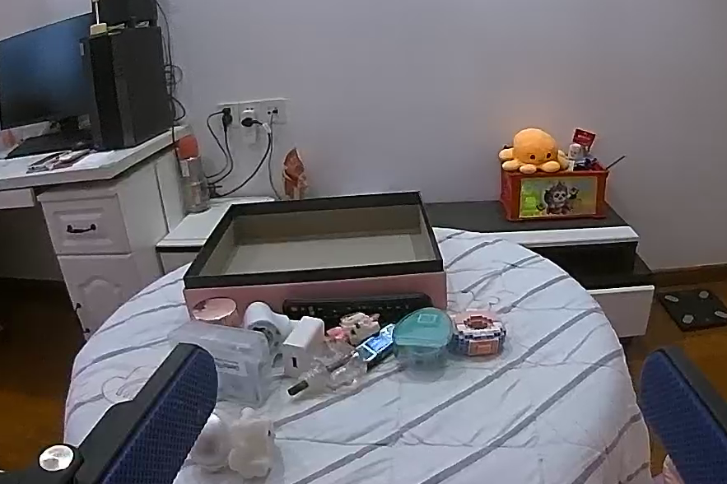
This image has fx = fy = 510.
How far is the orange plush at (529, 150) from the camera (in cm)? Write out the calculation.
True size ≈ 18.2 cm
Opposite edges: (500, 152), (557, 149)
Size in pixels = sqrt((557 - 500)^2 + (152 - 149)^2) = 57 px
Distance = focal length * true size / size in pixels = 510 * 18.2 / 57 = 162.8 cm
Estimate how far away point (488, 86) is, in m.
1.657
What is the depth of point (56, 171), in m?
1.148
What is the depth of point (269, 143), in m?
1.692
